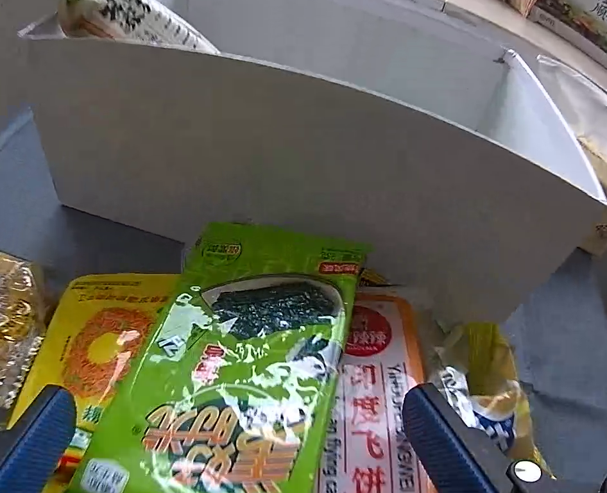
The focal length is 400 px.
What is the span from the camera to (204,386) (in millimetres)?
114

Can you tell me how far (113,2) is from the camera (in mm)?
130

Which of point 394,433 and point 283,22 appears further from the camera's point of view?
point 283,22

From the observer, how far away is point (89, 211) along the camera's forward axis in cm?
22.1

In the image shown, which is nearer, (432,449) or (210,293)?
(432,449)

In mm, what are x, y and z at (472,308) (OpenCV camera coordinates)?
(96, 33, 207)

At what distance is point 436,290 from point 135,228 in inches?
6.95

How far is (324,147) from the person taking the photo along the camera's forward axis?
0.156 m

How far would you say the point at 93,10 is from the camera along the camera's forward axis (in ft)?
0.409

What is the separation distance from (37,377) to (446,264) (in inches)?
7.74

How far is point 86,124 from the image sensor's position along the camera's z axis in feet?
0.553

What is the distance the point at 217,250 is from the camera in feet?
0.545

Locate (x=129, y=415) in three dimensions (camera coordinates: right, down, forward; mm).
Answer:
(-52, 52, 105)

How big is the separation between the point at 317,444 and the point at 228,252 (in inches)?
3.56

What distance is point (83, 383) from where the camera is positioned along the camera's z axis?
0.128 meters

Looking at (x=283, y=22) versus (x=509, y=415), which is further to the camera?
(x=283, y=22)

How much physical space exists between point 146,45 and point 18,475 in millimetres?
152

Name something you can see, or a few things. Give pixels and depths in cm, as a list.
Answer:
- yellow bag (102, 345): 14.3 cm
- orange flatbread packet (378, 442): 11.6 cm
- white divided box (307, 140): 15.5 cm
- green seaweed bag (237, 397): 11.2 cm
